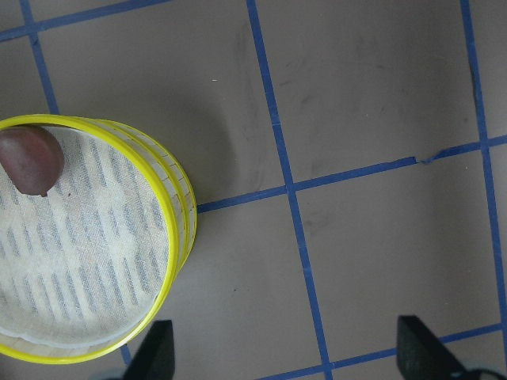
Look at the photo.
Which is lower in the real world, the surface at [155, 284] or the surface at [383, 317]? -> the surface at [383, 317]
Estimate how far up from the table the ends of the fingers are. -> about 279 millimetres
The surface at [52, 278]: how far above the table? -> about 86 millimetres
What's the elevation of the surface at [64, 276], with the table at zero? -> about 86 millimetres
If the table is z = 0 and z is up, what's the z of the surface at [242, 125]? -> about 0 millimetres
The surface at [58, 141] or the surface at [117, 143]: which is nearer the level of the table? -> the surface at [58, 141]
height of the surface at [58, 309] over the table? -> about 87 millimetres
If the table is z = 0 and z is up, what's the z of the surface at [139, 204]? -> about 86 millimetres
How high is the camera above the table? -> about 427 millimetres
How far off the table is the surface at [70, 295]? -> about 87 millimetres
